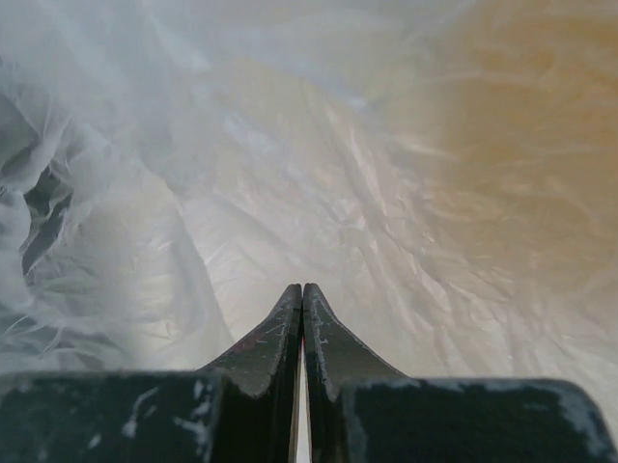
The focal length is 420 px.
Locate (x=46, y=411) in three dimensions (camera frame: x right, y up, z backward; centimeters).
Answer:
(-2.0, -1.4, -3.2)

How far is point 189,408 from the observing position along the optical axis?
0.032m

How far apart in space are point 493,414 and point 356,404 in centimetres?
1.1

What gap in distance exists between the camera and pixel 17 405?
0.106ft

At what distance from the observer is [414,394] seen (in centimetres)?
3.3

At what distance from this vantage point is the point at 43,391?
3.3cm

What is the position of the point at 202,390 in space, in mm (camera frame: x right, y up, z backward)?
(-9, -13, -33)

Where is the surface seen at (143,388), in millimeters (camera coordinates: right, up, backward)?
(-13, -13, -34)

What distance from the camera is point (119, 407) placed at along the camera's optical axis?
0.106 feet

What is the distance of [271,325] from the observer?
0.103 m

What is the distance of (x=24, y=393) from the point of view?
0.109 feet

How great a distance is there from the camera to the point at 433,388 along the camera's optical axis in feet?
0.111

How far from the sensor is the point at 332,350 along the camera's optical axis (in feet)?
0.287
